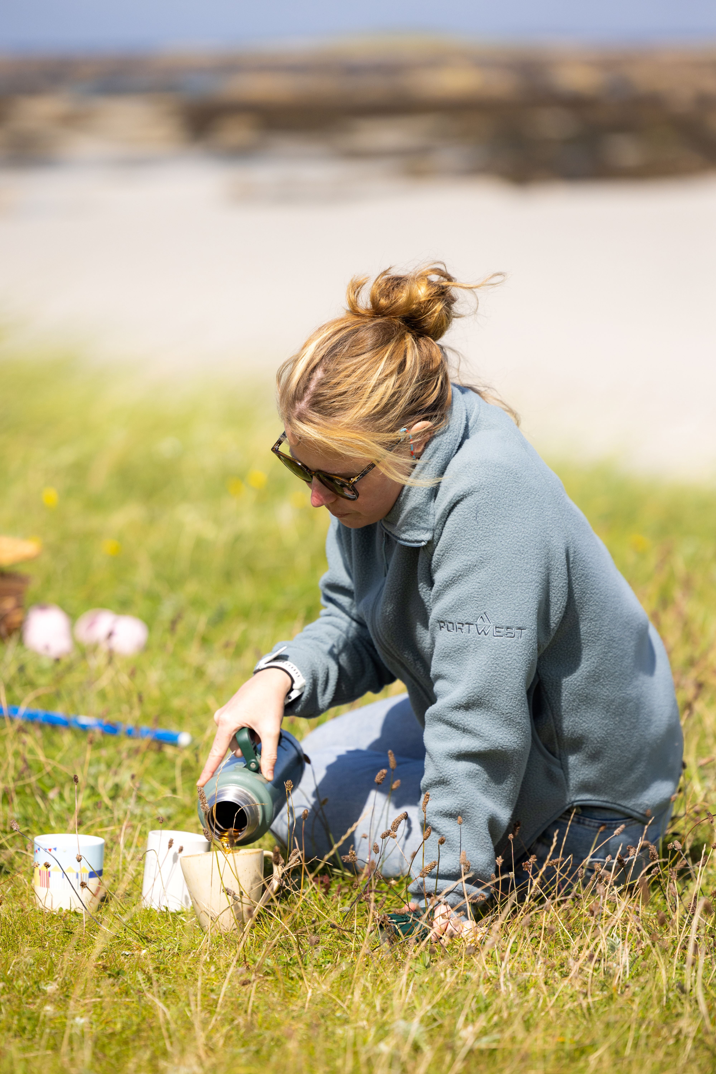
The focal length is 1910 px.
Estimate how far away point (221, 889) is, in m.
3.973
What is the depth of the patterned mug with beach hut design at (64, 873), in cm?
421.9
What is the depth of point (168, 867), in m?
4.219
